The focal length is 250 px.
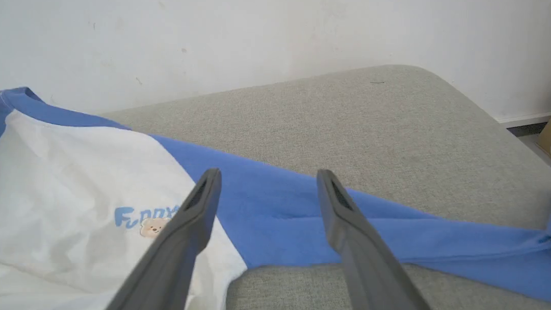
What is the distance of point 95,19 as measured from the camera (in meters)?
0.458

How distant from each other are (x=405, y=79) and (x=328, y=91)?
128 mm

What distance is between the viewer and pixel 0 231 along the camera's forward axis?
0.686 feet

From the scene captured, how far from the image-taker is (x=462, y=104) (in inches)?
13.67

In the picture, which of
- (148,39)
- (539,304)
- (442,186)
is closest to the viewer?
(539,304)

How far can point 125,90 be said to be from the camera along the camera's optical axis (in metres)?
0.568

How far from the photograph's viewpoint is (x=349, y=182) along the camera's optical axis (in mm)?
248

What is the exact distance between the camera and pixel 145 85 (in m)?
0.562

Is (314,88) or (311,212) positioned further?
(314,88)

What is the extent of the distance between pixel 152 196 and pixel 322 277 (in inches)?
6.37

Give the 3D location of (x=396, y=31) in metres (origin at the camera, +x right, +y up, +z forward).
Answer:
(0.255, 0.260, 0.520)

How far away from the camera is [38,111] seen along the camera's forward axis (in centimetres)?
24.1

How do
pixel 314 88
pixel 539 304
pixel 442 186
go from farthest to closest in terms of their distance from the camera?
pixel 314 88 > pixel 442 186 > pixel 539 304

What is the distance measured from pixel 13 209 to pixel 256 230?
0.226 meters

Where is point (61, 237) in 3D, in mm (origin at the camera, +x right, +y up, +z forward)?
(-182, -70, 207)

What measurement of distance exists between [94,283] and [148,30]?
0.468m

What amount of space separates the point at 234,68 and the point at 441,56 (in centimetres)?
47.5

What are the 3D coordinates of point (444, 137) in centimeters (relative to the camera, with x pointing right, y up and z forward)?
(19.4, 2.0, 29.0)

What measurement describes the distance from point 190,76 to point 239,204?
42.8cm

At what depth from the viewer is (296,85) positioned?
1.396 feet

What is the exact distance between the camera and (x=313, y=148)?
0.287 meters

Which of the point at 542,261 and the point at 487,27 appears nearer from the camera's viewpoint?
the point at 542,261
